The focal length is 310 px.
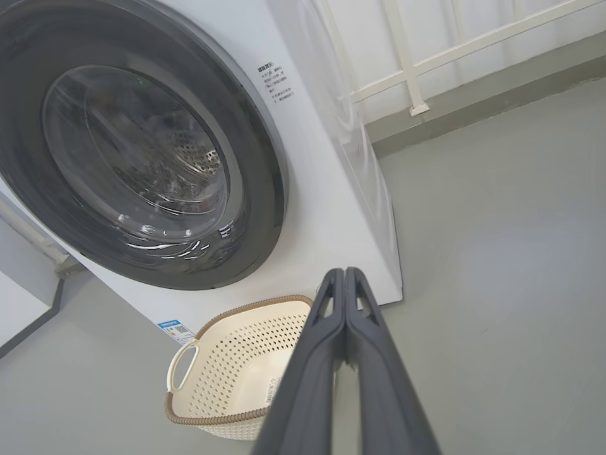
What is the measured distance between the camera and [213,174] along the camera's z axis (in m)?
0.52

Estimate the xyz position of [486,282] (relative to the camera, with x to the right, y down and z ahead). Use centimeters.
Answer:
(34.5, 10.4, 54.9)

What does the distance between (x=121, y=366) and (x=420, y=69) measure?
1.37 m

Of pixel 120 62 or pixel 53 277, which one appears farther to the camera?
pixel 53 277

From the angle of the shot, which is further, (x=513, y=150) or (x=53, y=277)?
(x=53, y=277)

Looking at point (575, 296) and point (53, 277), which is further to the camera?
point (53, 277)

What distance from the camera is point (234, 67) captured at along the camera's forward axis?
1.226 feet

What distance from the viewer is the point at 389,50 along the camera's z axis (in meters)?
1.07

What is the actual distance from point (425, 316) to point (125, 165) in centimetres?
59.4

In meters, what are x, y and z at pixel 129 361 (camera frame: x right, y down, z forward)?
(-0.509, 0.393, 0.945)

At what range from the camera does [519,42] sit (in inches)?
40.76

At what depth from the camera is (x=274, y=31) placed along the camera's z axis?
1.169 ft

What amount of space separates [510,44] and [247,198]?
1.20 meters

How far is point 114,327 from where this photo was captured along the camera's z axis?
116.1cm

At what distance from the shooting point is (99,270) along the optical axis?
0.67 metres

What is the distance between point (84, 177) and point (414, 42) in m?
1.07

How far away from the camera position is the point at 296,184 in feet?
1.55

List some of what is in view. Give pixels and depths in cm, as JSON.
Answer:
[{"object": "white railing", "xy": [407, 64], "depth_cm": 105.3}]
